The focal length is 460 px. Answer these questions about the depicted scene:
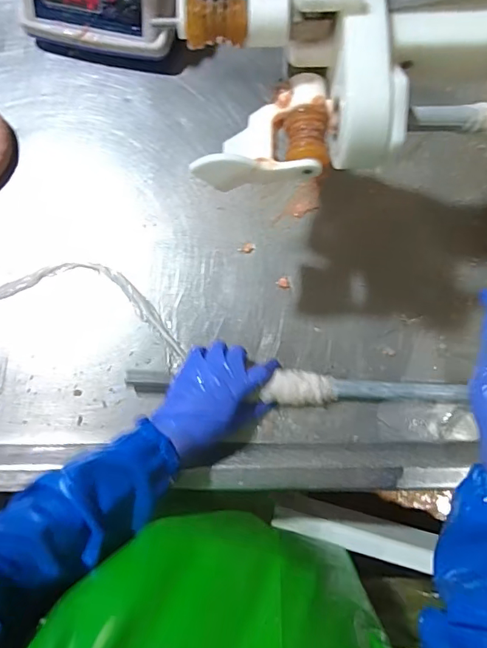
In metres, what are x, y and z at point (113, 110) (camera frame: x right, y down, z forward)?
(-0.197, -0.323, 0.665)

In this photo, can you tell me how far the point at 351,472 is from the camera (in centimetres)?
56.1

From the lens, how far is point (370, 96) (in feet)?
1.095

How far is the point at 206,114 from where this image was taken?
0.656 metres

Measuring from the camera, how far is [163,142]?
654 millimetres

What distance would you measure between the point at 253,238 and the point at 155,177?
0.170 metres

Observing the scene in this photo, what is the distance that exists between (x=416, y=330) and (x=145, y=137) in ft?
1.527

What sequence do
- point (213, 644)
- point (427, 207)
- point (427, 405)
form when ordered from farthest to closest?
point (427, 207), point (427, 405), point (213, 644)

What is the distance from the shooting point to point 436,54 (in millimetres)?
369

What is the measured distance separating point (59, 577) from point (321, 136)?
435 millimetres

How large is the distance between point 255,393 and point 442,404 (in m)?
0.235

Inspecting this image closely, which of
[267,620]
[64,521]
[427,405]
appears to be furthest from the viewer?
[427,405]

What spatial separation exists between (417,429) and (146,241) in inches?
16.70

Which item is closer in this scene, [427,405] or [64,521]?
[64,521]

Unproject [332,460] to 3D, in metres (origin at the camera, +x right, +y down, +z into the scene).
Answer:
(0.105, 0.158, 0.572)

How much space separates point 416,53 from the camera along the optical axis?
36.6 centimetres

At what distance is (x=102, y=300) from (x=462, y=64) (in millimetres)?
477

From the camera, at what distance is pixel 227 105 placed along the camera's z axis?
65.8 cm

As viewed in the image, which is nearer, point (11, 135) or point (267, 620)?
point (267, 620)

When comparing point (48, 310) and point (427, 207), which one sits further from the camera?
point (427, 207)

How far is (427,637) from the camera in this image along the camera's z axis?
1.371ft

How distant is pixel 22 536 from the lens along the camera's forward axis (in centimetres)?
39.8

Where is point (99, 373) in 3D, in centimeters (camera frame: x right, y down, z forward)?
(-18.1, 5.9, 58.8)
